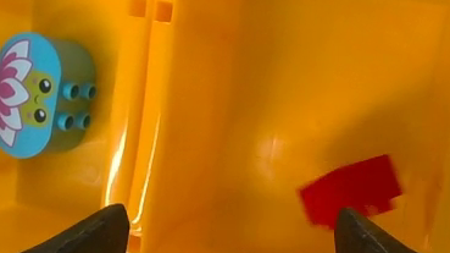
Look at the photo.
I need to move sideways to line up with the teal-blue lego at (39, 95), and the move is 9.7cm left.
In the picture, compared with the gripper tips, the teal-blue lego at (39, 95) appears higher.
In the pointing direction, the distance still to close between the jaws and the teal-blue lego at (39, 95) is 9.1cm.
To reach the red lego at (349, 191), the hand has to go right.
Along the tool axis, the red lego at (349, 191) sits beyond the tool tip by 4.0cm.
